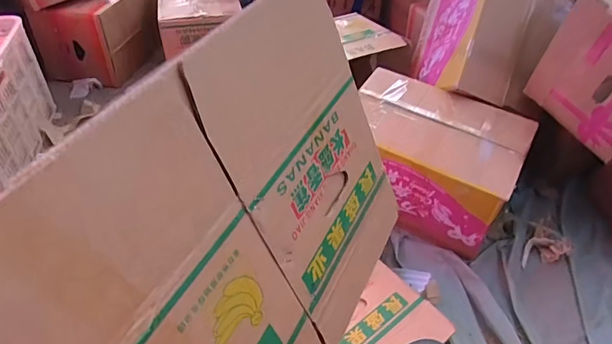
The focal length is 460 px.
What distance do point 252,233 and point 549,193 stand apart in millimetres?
1190

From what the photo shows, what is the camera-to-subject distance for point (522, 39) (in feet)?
4.006

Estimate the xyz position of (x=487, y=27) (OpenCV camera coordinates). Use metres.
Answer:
(0.501, -0.400, 1.266)

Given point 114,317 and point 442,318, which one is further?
point 442,318

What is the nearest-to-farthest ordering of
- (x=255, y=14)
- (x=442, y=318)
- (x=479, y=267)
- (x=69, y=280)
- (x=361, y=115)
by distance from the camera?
(x=69, y=280) → (x=255, y=14) → (x=361, y=115) → (x=442, y=318) → (x=479, y=267)

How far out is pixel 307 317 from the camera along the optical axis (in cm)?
54.0

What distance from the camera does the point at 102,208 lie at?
1.099 feet

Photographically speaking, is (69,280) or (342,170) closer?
(69,280)

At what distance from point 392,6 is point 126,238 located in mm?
1949

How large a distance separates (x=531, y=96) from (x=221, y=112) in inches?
40.60

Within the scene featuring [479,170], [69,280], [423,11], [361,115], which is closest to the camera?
[69,280]

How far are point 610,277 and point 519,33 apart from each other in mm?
685

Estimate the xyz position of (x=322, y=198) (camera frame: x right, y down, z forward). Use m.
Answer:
(0.020, 0.032, 0.562)

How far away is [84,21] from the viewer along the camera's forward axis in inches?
58.89

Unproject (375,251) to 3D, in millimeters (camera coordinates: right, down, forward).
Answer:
(105, 120, 688)

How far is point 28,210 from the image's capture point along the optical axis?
0.295m

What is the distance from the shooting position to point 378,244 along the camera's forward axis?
697 millimetres

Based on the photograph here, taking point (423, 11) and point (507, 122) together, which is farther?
point (423, 11)

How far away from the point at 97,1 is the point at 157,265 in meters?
1.510

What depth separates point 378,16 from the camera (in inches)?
80.32

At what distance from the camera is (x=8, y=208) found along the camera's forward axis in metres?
0.286

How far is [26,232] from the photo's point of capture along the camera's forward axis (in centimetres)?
29.3

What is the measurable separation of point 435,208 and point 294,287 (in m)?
0.651
